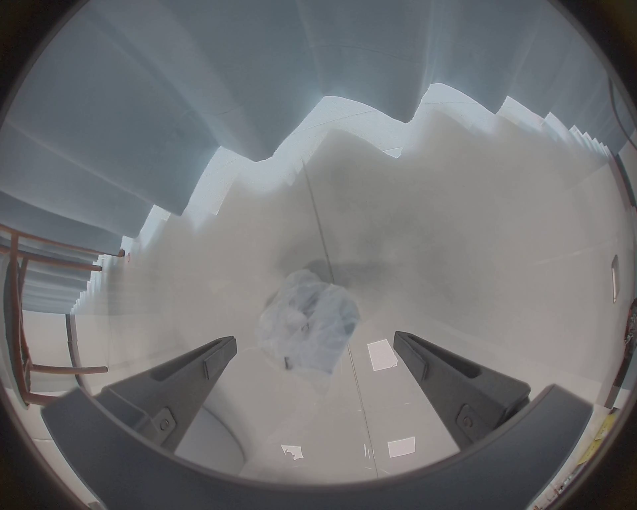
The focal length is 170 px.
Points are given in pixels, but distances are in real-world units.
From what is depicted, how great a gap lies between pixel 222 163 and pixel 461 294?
41.9 centimetres

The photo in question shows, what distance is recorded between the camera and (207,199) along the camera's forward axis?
0.274 metres

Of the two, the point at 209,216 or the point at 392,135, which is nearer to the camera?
the point at 392,135

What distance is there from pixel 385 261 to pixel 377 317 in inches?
2.52

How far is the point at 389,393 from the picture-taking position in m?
0.159

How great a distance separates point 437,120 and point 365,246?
0.247 meters

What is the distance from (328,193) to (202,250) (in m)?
0.224

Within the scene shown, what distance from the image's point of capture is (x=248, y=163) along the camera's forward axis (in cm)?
26.3

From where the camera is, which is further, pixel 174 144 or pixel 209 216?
pixel 209 216

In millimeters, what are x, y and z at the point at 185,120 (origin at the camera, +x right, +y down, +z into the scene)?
(-195, -199, 172)

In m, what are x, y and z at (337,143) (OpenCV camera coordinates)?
(0.030, -0.166, 0.229)

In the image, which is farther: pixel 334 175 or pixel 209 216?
pixel 209 216

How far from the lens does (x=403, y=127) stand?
20.8 centimetres

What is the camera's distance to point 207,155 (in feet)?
0.782

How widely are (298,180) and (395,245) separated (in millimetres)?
158

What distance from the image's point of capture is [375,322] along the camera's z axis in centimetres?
18.0

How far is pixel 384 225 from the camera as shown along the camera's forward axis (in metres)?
0.195

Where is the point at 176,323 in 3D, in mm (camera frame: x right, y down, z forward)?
(-260, 127, 250)

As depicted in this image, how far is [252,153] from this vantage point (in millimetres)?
202

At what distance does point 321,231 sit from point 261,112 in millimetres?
157

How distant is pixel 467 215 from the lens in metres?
0.170
